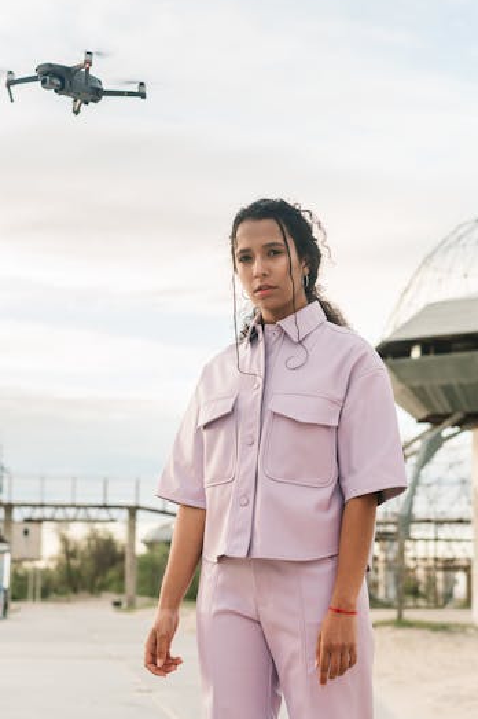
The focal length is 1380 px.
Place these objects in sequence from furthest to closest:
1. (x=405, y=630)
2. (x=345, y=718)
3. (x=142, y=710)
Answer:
(x=405, y=630) > (x=142, y=710) > (x=345, y=718)

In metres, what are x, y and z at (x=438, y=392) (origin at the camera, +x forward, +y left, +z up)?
(26.59, -3.86, -0.64)

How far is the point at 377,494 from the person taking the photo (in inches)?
138

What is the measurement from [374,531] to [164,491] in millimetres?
618

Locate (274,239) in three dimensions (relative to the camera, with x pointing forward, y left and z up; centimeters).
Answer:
(379, -10, 33)

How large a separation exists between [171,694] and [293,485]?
8477 mm

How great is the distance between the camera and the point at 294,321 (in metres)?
3.75

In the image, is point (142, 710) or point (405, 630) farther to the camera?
point (405, 630)

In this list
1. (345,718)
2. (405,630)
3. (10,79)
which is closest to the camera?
(345,718)

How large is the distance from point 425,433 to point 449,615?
32.8 ft

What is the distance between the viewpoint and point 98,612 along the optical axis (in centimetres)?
4331

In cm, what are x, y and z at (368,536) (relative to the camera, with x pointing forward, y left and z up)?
(349, -33, -45)

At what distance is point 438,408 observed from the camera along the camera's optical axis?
27.0 meters

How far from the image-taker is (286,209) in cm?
385

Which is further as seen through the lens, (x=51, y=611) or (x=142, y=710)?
(x=51, y=611)

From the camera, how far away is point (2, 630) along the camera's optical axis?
26.2 m

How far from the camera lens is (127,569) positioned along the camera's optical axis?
2078 inches

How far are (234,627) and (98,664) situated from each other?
12.4 metres

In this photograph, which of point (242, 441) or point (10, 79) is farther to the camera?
point (10, 79)

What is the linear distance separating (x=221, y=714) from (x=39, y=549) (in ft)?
150

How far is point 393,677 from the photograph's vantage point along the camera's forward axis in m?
15.3

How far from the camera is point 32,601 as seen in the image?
207 feet

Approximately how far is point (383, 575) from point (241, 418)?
4519cm
